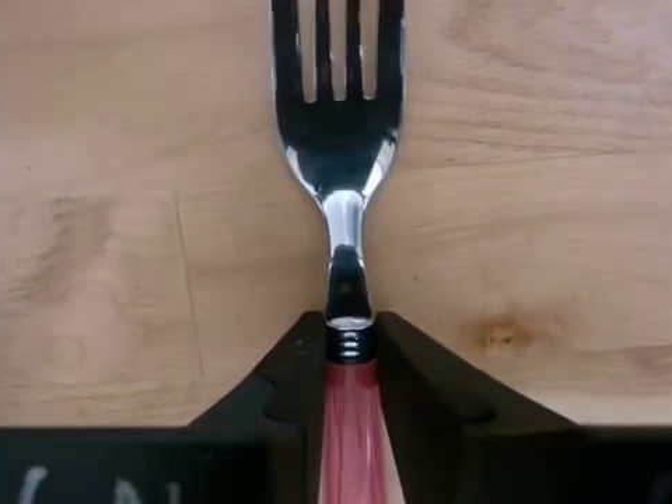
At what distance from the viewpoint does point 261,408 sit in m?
0.06

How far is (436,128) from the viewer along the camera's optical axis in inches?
3.89

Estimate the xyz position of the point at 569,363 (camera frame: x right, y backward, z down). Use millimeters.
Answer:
(57, -114, 27)

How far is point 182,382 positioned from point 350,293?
0.166 feet

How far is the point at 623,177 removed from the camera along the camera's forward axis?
0.340 ft

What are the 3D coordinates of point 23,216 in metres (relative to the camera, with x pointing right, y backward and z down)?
(-0.073, -0.100, -0.008)

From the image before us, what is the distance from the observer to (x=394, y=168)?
100 millimetres

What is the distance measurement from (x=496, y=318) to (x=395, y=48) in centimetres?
6.5

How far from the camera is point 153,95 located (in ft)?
0.31

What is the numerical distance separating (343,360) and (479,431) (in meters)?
0.04

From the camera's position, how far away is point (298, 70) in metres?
0.09

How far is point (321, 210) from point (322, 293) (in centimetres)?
2.1

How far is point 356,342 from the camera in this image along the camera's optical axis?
0.312 feet

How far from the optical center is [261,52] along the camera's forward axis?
0.304 ft

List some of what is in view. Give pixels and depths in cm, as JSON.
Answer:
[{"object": "pink-handled fork", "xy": [340, 154], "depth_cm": 9.5}, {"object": "tines", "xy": [353, 56], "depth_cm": 9.2}]
